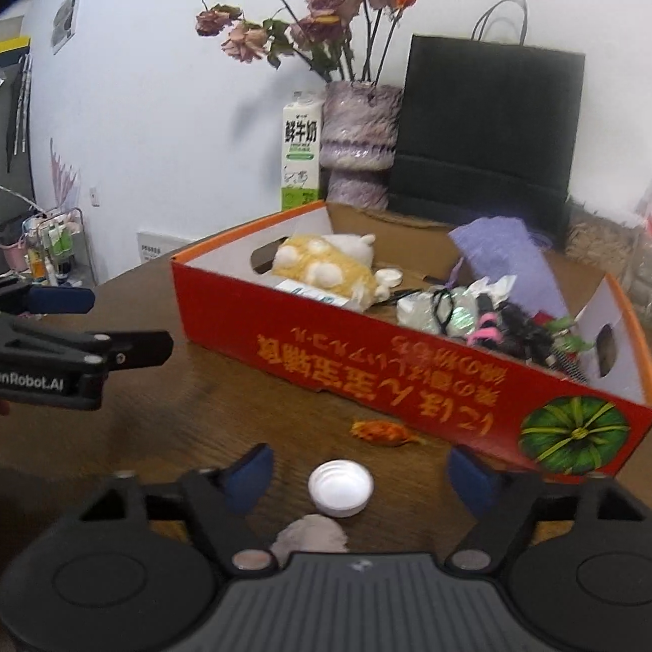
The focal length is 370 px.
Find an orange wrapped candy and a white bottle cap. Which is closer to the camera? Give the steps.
Orange wrapped candy: pixel (383, 432), depth: about 20.5 cm
White bottle cap: pixel (341, 487), depth: about 17.7 cm
Comparison: 17.7 < 20.5
Closer to the camera: white bottle cap
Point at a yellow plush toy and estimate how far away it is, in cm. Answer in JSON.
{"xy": [323, 267], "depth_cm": 29.1}
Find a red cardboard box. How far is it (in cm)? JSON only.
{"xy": [343, 362], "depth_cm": 21.6}
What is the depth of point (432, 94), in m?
0.419
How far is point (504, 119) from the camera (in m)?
0.393
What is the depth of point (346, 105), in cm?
46.5
